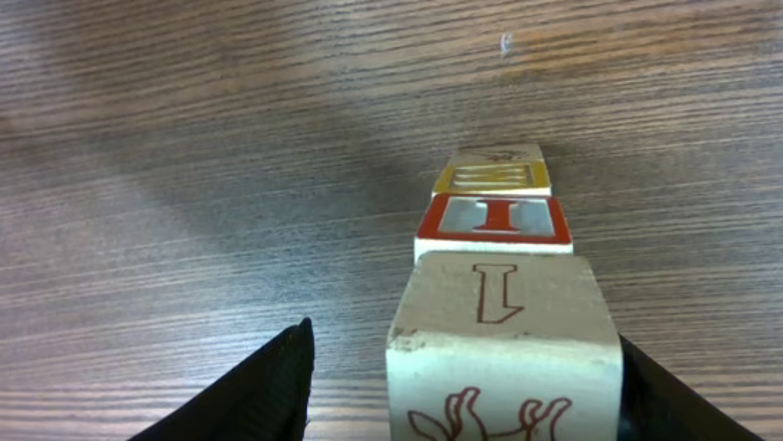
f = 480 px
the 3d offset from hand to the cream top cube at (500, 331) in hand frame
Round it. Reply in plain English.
0 in to the right, 1 in up and 1 in back, relative to the hand.
